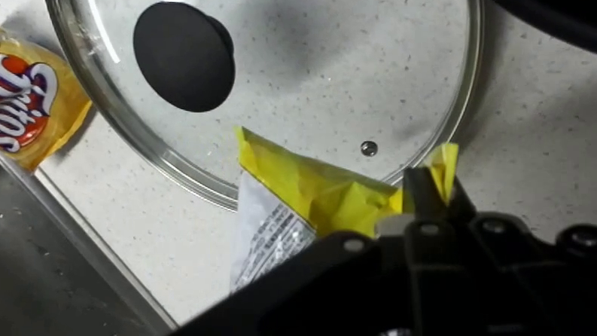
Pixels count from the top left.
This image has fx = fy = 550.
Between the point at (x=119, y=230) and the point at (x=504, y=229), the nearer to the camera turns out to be the point at (x=504, y=229).
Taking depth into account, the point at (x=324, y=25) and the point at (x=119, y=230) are 11 inches apart.
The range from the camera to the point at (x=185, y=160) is 16 inches.
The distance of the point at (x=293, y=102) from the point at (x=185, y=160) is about 4 inches.
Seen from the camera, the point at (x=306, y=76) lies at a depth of 13 inches.
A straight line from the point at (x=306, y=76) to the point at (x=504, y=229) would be 9 inches long.
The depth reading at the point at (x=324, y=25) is 12 inches.
